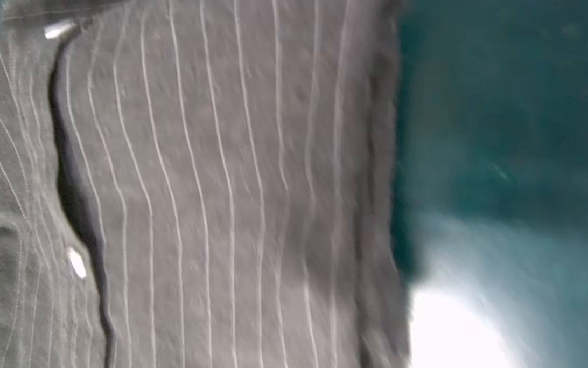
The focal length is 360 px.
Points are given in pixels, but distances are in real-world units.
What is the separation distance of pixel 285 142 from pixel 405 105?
1.91 inches

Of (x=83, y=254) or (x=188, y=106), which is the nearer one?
(x=188, y=106)

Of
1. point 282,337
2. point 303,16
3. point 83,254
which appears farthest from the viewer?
point 83,254

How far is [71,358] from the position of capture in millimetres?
180

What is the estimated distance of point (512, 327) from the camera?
13.0 cm

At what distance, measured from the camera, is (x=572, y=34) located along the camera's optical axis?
10.9 centimetres

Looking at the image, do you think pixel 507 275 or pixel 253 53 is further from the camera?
pixel 507 275

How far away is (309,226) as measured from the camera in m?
0.107

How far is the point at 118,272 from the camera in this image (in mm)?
147

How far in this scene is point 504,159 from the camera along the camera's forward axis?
0.397 ft

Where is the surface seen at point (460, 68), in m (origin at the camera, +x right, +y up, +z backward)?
(0.051, 0.033, -0.120)

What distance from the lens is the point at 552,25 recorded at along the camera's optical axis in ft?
0.361

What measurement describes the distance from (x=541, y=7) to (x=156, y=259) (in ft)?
0.476

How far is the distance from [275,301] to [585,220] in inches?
3.79

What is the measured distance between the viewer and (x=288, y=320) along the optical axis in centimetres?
11.6

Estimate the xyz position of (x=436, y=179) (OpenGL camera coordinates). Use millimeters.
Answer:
(49, 1, -130)

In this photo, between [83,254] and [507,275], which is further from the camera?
[83,254]

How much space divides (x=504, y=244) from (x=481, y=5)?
0.232 ft

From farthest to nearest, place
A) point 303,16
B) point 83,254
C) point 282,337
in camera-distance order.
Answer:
point 83,254 → point 282,337 → point 303,16

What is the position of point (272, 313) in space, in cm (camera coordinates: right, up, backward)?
(-0.7, -4.1, -11.8)

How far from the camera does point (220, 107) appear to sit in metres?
0.111

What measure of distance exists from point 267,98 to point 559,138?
87mm

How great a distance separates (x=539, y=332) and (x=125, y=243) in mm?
154
